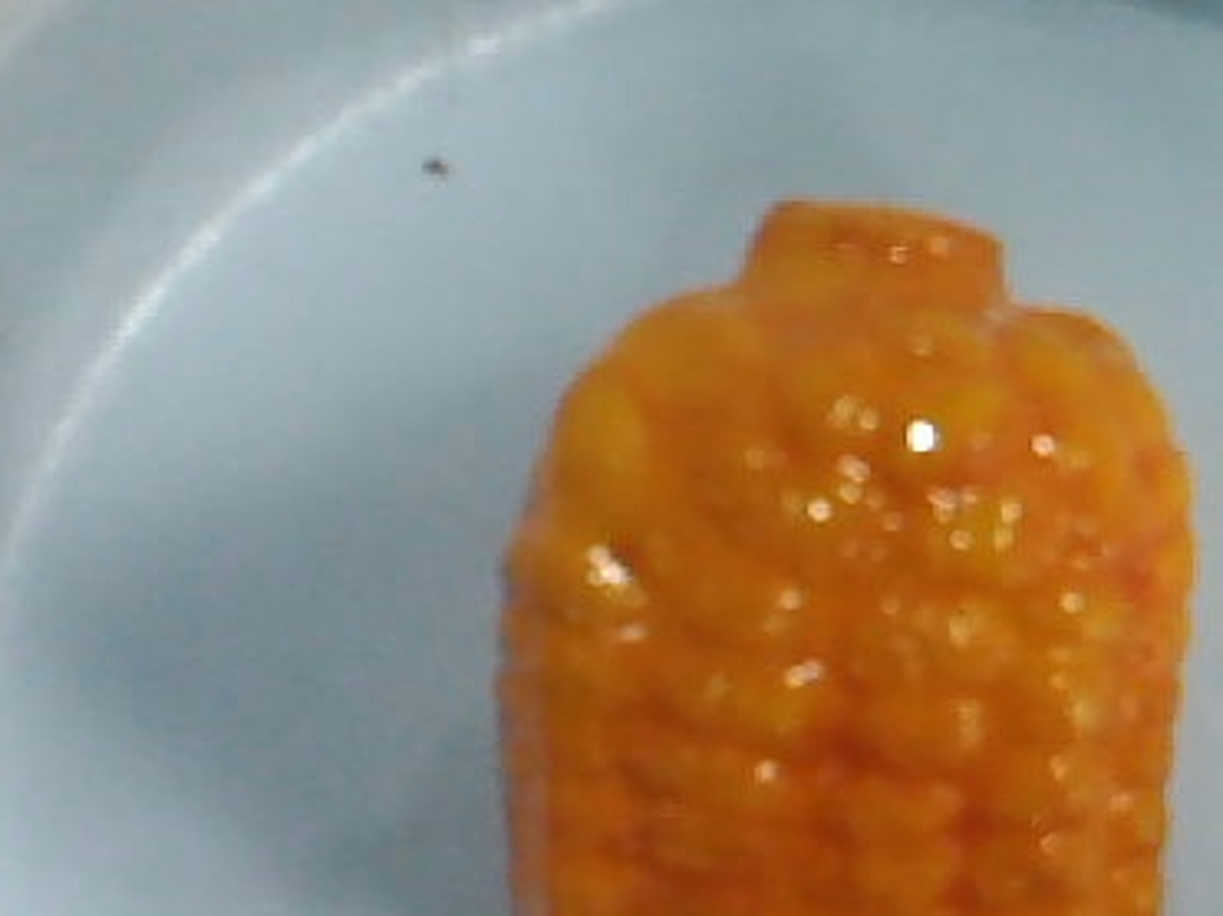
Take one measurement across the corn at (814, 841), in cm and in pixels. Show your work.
Physical size ≈ 3.9 cm
Edges: (512, 841), (1162, 841)
Size in pixels = 1162 - 512 = 650 px
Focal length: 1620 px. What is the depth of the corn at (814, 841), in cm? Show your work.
Distance = focal length × physical size / size in pixels = 1620 × 3.9 / 650 = 9.7 cm
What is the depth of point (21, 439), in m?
0.135
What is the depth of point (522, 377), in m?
0.131
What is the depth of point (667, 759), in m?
0.090
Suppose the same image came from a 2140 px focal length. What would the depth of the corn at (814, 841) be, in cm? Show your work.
Distance = focal length × physical size / size in pixels = 2140 × 3.9 / 650 = 12.8 cm
